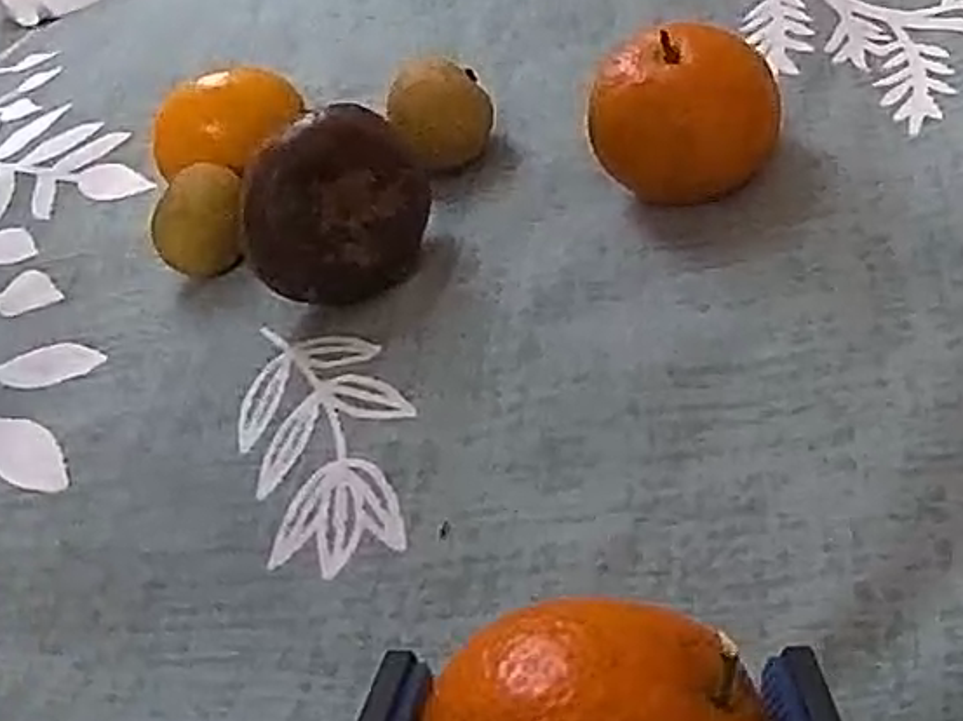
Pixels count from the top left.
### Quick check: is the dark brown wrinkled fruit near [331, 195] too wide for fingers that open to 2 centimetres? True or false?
true

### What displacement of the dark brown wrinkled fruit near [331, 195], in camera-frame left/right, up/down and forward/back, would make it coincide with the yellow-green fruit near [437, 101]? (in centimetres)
right: 1.8 centimetres, up: 2.8 centimetres, forward: 2.8 centimetres

